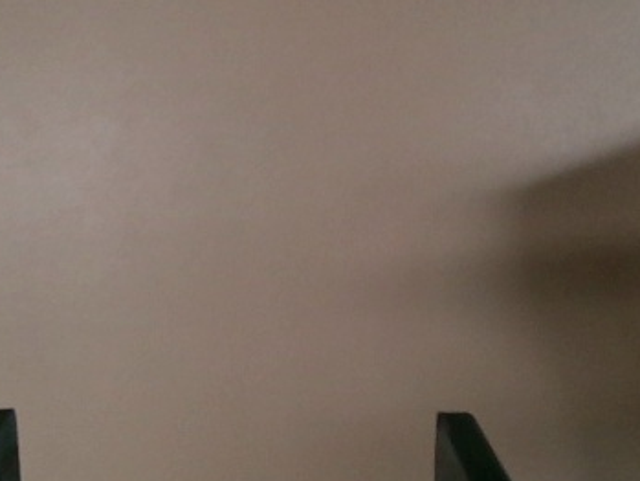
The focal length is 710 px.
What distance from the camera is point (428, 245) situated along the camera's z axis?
21.96 inches

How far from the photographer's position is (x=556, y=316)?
1.861ft

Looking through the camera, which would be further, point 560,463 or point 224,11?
point 560,463

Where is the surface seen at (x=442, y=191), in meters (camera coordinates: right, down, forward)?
(0.094, -0.038, 0.554)

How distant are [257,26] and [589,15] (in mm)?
255

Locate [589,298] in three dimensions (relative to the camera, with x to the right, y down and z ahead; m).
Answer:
(0.207, 0.043, 0.567)

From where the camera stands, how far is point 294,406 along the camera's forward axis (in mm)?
565

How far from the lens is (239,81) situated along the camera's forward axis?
53.9 centimetres

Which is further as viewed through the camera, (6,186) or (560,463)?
(560,463)

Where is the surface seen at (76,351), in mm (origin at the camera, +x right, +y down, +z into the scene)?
(-192, 87, 553)

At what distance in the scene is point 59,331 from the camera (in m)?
0.551

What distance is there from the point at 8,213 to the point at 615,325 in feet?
1.573

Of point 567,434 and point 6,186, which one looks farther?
point 567,434

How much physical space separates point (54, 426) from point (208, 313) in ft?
0.499

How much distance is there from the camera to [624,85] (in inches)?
21.76

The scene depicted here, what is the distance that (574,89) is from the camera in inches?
21.70

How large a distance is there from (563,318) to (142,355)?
328 millimetres

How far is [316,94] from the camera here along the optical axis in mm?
543

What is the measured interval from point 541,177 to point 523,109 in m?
0.054

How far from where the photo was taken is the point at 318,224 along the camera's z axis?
0.553m

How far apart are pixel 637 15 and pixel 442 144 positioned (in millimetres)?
179
